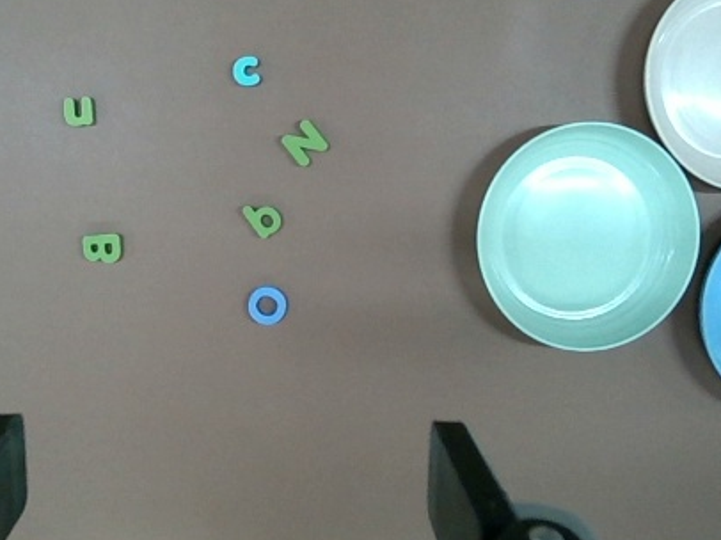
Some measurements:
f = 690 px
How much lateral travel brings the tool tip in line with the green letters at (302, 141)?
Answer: right by 3.6 centimeters
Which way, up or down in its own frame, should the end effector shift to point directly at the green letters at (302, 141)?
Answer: up
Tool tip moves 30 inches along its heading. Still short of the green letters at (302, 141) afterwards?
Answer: no
